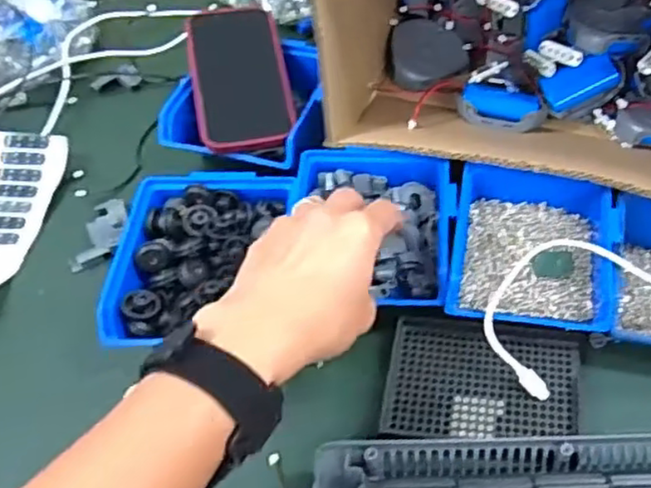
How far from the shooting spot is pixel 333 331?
0.363 metres

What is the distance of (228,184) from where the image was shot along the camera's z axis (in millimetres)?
525

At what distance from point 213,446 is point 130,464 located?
0.034 m

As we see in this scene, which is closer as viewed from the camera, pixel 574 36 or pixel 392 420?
pixel 392 420

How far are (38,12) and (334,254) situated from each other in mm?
504

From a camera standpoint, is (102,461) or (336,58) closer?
(102,461)

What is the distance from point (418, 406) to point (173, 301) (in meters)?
0.194

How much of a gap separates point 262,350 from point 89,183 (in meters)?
0.367

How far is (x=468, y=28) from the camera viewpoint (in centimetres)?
62.0

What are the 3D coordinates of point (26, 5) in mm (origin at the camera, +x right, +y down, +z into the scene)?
(-280, -234, 708)

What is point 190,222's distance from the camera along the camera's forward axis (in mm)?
516

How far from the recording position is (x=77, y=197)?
621 mm

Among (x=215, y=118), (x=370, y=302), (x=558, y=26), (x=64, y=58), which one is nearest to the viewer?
(x=370, y=302)

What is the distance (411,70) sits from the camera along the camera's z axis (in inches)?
24.36

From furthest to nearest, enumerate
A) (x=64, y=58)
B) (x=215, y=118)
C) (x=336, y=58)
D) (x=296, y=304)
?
(x=215, y=118), (x=64, y=58), (x=336, y=58), (x=296, y=304)

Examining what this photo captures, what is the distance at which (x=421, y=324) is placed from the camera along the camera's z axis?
47.8cm

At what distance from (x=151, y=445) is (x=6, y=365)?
30.0 centimetres

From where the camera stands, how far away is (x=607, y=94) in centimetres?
53.8

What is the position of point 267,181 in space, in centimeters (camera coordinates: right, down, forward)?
(-4.0, -4.9, 52.4)

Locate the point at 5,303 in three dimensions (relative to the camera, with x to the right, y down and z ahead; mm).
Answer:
(-232, 43, 566)

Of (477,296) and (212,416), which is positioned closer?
(212,416)

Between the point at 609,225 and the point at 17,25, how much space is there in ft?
1.964

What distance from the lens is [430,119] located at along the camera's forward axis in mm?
554
